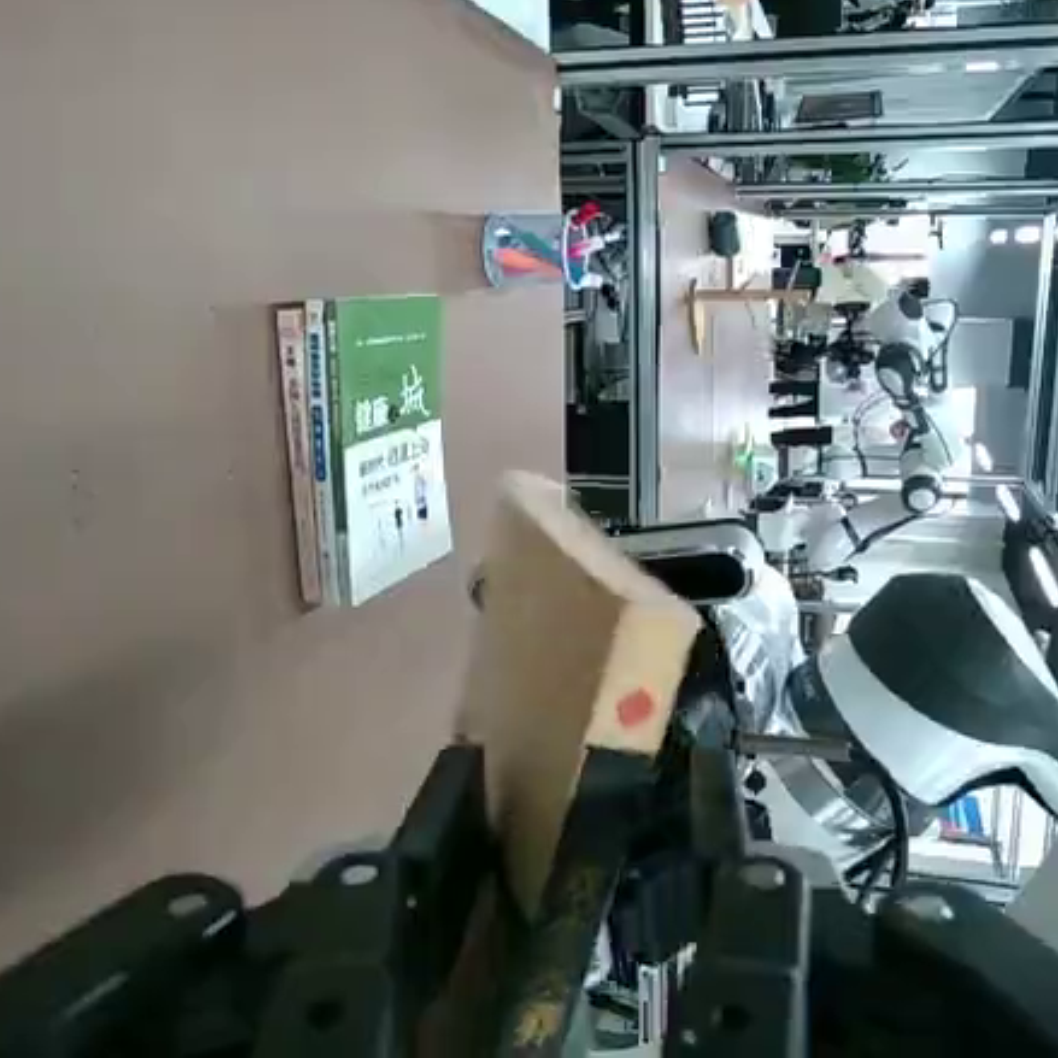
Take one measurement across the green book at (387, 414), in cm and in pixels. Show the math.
Actual size ~ 23.6 cm
Endpoints: (381, 297), (396, 581)
Size in pixels = sqrt((396 - 381)**2 + (581 - 297)**2) = 284 px
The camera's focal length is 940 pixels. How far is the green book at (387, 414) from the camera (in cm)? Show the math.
Depth = focal length * actual size / size in pixels = 940 * 23.6 / 284 = 78.1 cm
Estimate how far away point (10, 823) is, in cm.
48.3
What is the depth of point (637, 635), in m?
0.123
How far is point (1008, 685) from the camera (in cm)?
40.3
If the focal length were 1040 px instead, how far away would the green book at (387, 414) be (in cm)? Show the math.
Depth = focal length * actual size / size in pixels = 1040 * 23.6 / 284 = 86.4 cm
